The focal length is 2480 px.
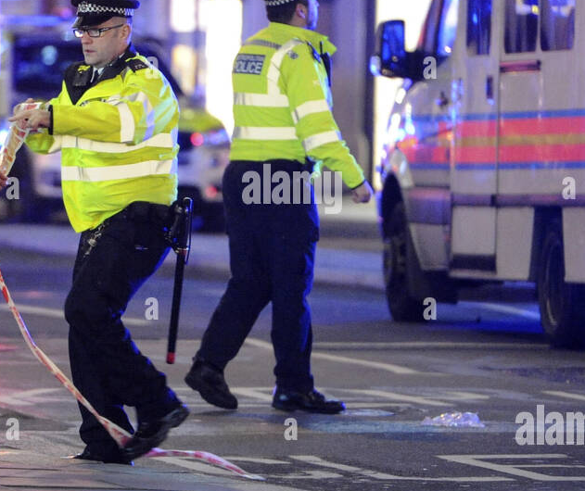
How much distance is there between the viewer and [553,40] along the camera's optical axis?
1404 cm

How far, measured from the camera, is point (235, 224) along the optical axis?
1147cm

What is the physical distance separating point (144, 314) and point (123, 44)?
7.46 m

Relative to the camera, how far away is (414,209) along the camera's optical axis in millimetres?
15882

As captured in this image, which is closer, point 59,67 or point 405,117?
point 405,117

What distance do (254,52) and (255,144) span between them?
1.42 feet

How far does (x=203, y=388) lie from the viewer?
11324 mm

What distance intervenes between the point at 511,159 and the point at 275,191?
11.3 feet

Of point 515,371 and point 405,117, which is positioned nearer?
point 515,371

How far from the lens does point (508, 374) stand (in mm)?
12879

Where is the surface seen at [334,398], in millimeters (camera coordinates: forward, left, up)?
(11793, -199, -730)

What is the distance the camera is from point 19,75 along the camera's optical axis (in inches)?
1105

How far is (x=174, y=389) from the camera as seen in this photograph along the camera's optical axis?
12183 mm

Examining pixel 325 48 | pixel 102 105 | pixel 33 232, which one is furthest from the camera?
pixel 33 232

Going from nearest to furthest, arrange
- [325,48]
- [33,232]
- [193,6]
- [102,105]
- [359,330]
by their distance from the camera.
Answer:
[102,105] < [325,48] < [359,330] < [33,232] < [193,6]

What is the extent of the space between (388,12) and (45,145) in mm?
25975

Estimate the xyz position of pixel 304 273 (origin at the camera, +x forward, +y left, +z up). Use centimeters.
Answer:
(1131, -6, -13)

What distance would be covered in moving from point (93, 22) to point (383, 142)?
7.70 meters

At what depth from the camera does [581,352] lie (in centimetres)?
1418

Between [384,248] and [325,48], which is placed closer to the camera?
[325,48]

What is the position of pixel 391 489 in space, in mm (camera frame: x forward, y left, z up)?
(8919, -357, -879)

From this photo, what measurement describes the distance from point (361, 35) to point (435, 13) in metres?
18.8

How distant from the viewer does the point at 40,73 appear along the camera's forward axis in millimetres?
28099
